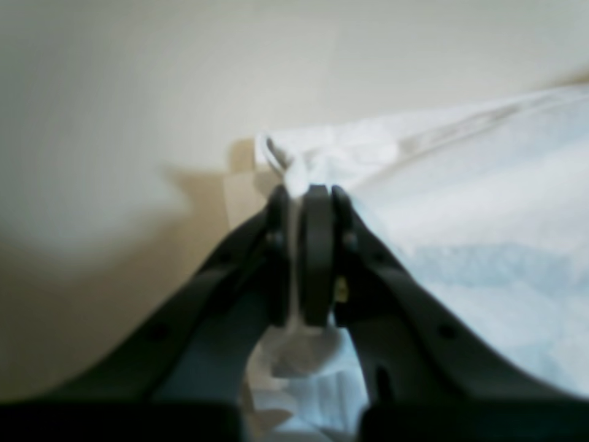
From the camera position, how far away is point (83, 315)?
0.178 meters

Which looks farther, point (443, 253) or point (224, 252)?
point (443, 253)

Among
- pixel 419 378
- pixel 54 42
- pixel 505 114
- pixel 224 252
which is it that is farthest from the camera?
pixel 54 42

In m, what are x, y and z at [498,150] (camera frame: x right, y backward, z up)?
(0.078, -0.124, 0.027)

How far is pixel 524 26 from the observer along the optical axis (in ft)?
0.392

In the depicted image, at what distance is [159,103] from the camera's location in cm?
16.0

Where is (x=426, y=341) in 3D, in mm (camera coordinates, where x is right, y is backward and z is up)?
(24, -60, -22)

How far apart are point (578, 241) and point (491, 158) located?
48 millimetres

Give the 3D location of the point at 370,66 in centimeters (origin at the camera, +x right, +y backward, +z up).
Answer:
(3.1, -13.4, 6.2)

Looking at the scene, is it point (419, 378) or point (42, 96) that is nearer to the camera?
point (419, 378)

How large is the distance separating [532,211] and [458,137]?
4.2cm

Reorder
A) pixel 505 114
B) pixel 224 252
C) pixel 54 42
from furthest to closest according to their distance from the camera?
pixel 54 42, pixel 505 114, pixel 224 252

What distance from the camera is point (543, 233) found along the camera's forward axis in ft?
0.415

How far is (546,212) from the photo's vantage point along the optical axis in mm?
128

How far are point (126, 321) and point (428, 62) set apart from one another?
0.183 m

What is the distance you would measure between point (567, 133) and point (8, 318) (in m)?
0.286

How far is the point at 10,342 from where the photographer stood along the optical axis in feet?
0.624

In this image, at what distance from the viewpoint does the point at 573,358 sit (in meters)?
0.130

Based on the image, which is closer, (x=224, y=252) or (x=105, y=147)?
(x=224, y=252)

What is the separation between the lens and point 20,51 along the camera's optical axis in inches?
6.98

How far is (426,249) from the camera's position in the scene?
12.9 cm

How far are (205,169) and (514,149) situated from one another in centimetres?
12.9

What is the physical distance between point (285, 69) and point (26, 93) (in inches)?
5.53
